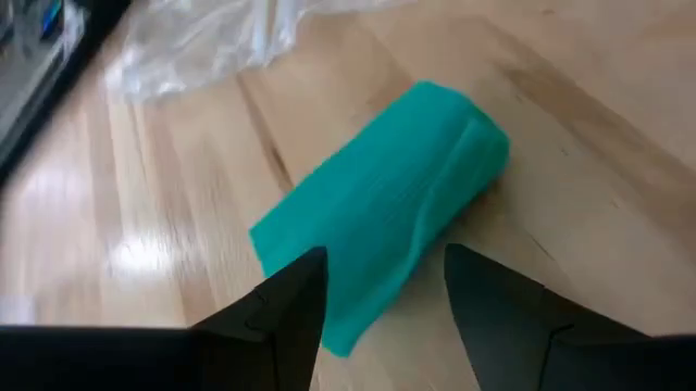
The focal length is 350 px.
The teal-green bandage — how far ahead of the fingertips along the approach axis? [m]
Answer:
Roughly 0.033 m.
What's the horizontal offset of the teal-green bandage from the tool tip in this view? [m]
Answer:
0.002 m left.
